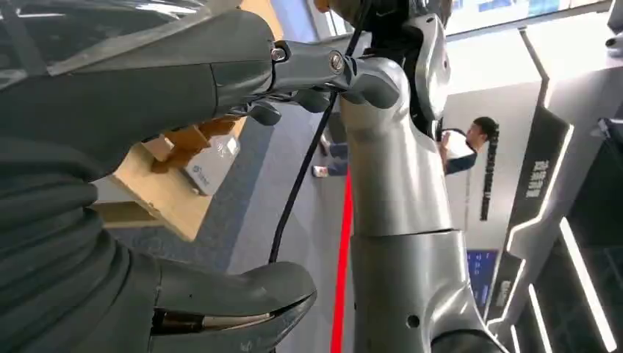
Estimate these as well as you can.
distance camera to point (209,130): 0.415 m.
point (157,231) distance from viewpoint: 1.131 m.
